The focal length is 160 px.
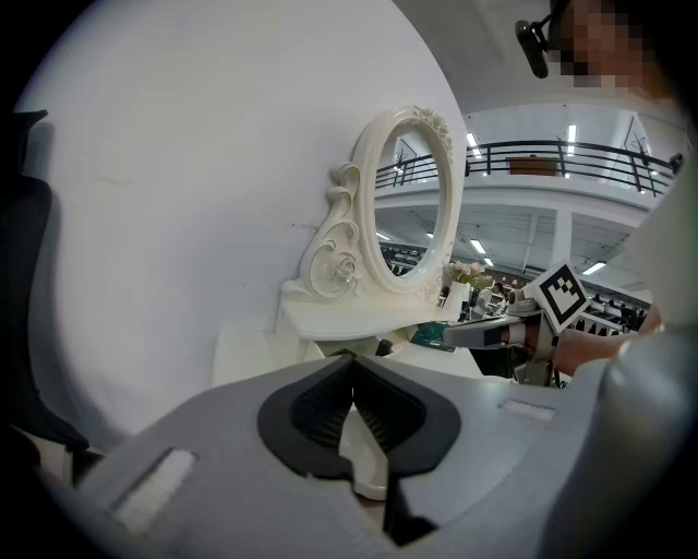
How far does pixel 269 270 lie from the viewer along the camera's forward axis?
0.327m

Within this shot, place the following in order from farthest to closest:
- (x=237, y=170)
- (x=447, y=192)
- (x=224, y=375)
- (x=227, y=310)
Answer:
(x=447, y=192) → (x=227, y=310) → (x=237, y=170) → (x=224, y=375)

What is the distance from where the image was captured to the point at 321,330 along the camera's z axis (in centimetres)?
25.5

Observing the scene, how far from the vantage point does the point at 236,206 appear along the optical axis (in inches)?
10.32

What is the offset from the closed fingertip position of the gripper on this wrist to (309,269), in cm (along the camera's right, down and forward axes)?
(-9.5, -6.9, 22.7)

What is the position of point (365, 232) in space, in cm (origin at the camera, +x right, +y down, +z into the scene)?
(3.6, -10.8, 39.1)

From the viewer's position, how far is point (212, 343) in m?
0.276

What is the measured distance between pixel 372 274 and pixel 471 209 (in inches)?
125.18

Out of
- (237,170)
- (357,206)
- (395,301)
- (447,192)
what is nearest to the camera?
(237,170)

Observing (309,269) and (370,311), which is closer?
(309,269)

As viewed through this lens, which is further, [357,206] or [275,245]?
[357,206]

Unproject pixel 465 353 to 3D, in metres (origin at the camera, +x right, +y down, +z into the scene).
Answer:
(0.401, 0.270, 0.481)

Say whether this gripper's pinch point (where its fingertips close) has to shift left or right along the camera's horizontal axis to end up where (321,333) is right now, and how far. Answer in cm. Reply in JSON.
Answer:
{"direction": "left", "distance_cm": 5.4}

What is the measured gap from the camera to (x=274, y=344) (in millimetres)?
311

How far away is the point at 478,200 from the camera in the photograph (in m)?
2.141

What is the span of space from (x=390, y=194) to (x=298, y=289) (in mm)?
3846

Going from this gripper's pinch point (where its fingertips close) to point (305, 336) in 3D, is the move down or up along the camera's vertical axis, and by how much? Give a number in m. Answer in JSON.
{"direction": "down", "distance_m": 0.037}

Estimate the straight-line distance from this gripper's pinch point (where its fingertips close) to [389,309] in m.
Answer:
0.411

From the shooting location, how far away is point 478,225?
9.976ft

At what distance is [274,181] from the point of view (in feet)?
0.955

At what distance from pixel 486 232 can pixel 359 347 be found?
14.058 ft

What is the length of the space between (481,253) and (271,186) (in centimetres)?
506.6

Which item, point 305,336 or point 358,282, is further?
point 358,282

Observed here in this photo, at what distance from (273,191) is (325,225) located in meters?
0.131

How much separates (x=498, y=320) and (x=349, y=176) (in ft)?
1.252

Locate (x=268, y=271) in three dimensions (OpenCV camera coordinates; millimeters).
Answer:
(-174, -11, 327)

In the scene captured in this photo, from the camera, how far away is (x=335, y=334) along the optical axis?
0.835 feet
